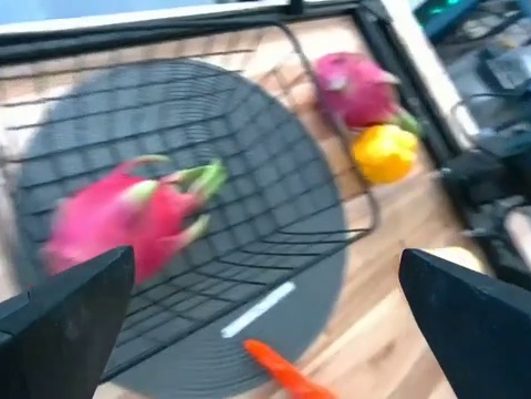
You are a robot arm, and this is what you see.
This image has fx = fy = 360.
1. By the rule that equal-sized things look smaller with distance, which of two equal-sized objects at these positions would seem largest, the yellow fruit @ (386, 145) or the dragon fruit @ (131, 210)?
The dragon fruit.
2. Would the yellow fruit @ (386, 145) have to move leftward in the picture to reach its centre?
Yes.
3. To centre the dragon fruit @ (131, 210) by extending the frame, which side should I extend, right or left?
Left.
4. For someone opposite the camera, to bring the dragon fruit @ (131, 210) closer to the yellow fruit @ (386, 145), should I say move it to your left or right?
Left.
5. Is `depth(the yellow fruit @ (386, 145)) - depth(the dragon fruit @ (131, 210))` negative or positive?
Positive.
